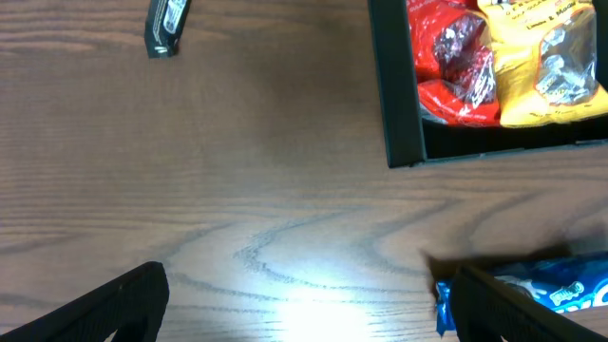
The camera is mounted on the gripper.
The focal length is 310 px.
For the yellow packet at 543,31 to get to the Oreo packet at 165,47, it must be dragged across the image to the left.
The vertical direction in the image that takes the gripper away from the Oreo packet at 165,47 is down.
